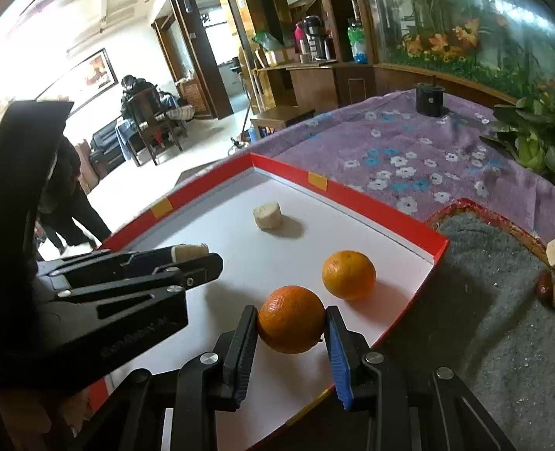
estimated depth of the spot at pixel x=443, y=126: 324 mm
pixel of the orange: x=290, y=320
camera-to-spot at pixel x=176, y=297 distance: 91 mm
purple flowered cloth pixel: x=400, y=148
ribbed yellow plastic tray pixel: not visible
